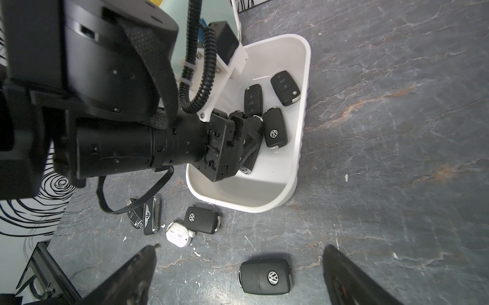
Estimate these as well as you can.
Input: Fill the blank with left or right so the sentence is correct for the camera view: 'The gripper is not to the ___ of the winged-badge key at column 151, row 215.'
A: left
B: right
Output: A: left
Input: In the camera's view, which direction should the gripper travel to get farther from the white tag at column 179, row 234, right or left?
A: left
B: right
Output: B: right
Input: In the camera image, if the gripper moves a little to the left, is it moving away from or toward the winged-badge key at column 151, row 215?
A: toward
B: away from
Output: A: toward
